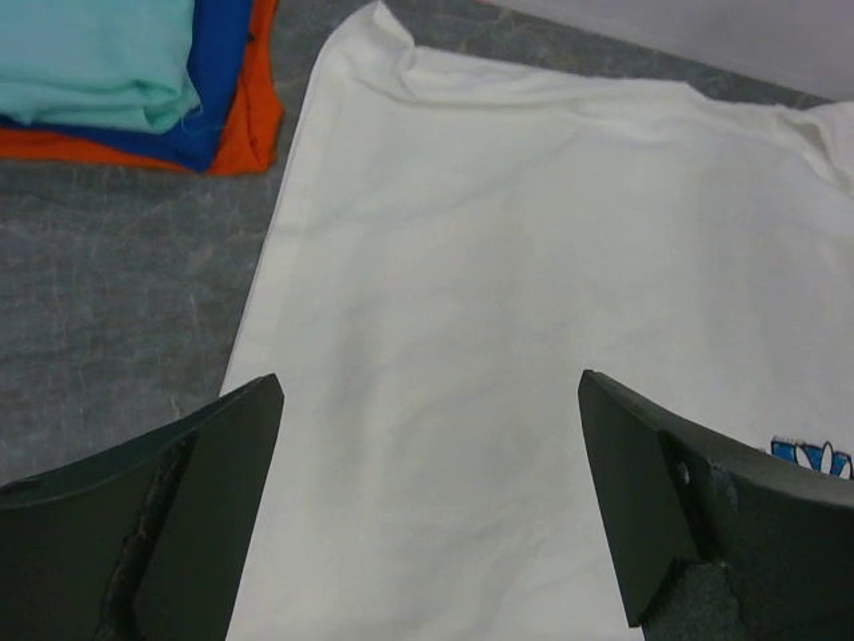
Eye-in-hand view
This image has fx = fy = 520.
- Give the along-axis distance from the fingertip plane to the teal shirt seen at x=96, y=63. Report lengths in cm. No need to be exact.
- Close to 22 centimeters.
- Measure the gap from the fingertips to the white t-shirt seen at x=494, y=230. Report lengths in cm. No need to be exact.
- 26 centimeters, roughly.
- For alignment with the teal shirt seen at x=96, y=63, is a rightward move of the end effector required? Write 1 for yes and 0 for no.
- 0
